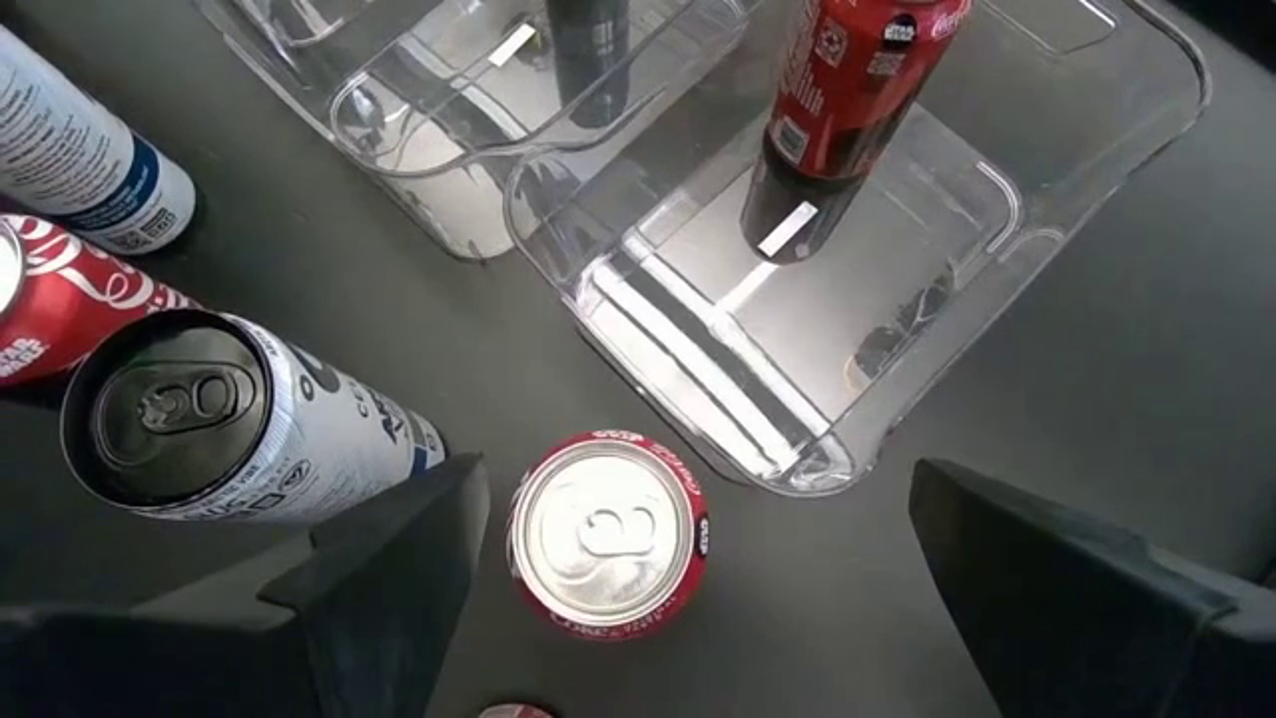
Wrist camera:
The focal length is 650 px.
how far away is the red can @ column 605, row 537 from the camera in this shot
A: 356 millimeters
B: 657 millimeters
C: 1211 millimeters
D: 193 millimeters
D
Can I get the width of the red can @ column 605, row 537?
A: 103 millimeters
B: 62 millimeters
B
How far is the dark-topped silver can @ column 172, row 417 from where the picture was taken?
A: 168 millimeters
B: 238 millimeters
A
